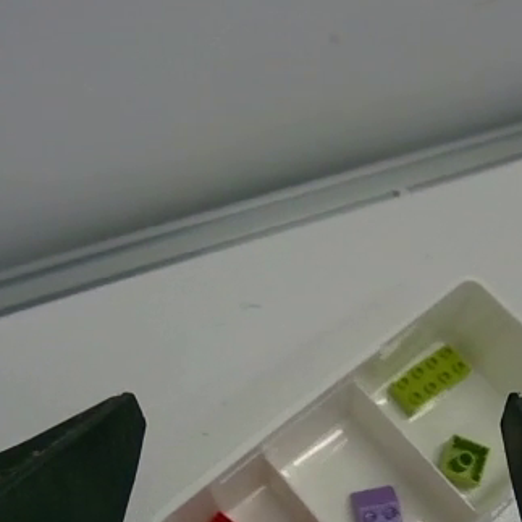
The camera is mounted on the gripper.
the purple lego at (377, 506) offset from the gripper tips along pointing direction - 5 inches
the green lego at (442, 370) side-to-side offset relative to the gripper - right 3 inches
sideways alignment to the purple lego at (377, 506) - right 1 inch
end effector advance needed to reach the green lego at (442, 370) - 9 inches
